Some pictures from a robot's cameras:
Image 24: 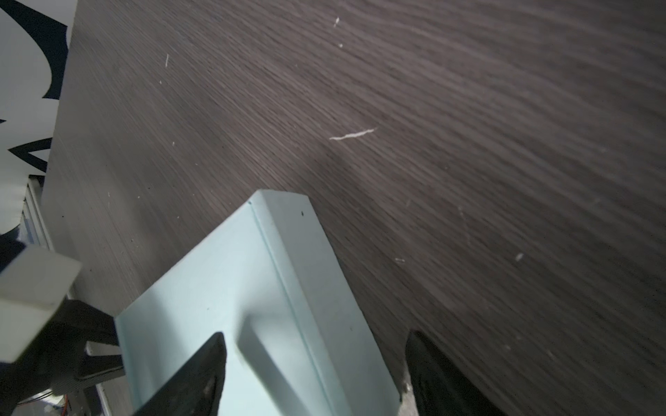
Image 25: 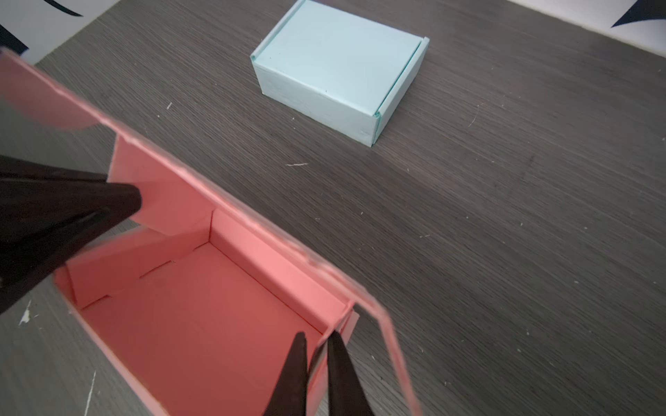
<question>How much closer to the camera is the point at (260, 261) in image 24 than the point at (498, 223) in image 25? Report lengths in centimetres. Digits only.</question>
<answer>11.3</answer>
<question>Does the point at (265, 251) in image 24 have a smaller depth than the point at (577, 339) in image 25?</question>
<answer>Yes</answer>
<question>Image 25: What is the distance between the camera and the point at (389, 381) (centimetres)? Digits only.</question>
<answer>17.6</answer>
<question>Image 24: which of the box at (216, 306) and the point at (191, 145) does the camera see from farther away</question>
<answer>point at (191, 145)</answer>
